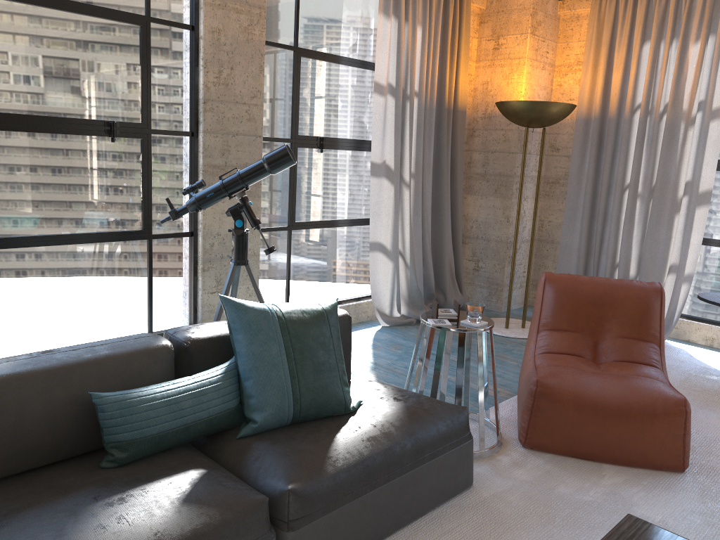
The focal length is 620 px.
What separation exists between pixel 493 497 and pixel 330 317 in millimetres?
1019

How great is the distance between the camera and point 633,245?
510 cm

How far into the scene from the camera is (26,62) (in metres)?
3.14

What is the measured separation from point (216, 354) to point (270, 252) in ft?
3.77

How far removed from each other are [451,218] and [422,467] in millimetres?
3394

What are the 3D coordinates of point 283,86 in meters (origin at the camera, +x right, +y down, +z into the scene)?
(-0.53, -1.27, 4.29)

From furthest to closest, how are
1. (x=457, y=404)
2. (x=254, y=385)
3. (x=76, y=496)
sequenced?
1. (x=457, y=404)
2. (x=254, y=385)
3. (x=76, y=496)

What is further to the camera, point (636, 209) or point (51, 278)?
point (636, 209)

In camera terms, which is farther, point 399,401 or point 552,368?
point 552,368

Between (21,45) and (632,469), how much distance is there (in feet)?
11.8

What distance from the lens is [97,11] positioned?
3.33m

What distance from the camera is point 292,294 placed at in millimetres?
4680

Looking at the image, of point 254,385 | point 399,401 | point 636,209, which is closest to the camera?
point 254,385

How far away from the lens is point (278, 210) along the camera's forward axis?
14.6ft

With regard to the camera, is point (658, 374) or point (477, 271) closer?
point (658, 374)

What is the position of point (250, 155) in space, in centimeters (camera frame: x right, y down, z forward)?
(-72, -76, 411)

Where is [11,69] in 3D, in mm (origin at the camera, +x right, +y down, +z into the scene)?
(-1731, -997, 3098)

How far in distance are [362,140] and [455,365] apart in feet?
6.30

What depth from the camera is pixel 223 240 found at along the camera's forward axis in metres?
4.07

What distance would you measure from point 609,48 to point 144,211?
156 inches

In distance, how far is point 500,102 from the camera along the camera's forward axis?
15.7 ft

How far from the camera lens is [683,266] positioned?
4874 mm

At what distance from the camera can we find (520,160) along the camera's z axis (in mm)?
5549
